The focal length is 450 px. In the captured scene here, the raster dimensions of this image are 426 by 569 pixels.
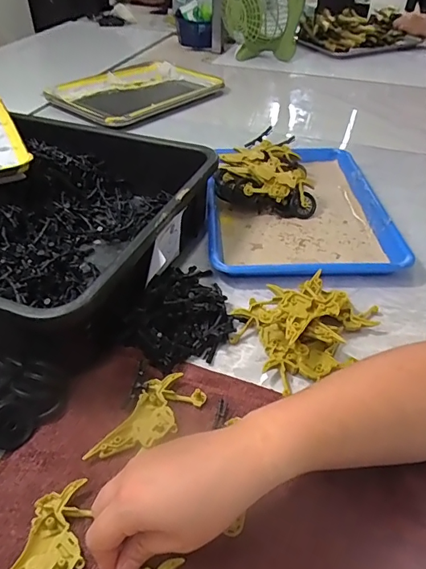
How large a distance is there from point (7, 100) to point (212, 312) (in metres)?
1.926

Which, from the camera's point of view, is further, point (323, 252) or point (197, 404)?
point (323, 252)

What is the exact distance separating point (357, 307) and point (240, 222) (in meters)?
0.219

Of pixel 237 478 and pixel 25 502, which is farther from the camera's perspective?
pixel 25 502

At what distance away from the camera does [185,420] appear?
0.396 meters

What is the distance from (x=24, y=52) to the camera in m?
1.873

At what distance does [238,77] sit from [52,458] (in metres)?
1.199

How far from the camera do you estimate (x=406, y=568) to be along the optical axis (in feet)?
1.002

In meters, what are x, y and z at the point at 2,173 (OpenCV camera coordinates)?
(-0.258, -0.137, 0.555)

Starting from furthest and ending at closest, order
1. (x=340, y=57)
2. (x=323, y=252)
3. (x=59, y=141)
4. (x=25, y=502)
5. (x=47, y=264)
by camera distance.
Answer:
(x=340, y=57) > (x=59, y=141) > (x=323, y=252) > (x=47, y=264) > (x=25, y=502)

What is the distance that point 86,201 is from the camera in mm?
660

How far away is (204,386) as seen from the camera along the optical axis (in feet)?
1.390

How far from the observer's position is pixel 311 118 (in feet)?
3.530

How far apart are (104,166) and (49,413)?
0.403 m

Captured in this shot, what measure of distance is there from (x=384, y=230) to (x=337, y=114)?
56.0 centimetres

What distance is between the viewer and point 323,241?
24.37 inches

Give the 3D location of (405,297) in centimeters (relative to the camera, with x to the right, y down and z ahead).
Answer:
(23.0, 1.6, 53.9)

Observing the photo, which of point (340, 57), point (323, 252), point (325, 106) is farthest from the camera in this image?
point (340, 57)

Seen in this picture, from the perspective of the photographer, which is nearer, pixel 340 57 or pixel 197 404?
pixel 197 404

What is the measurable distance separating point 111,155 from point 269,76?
77.3 centimetres

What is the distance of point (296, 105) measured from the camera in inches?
42.74

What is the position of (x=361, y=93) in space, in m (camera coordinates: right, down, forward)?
(0.388, -0.497, 1.177)

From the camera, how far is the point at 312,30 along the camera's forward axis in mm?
1384
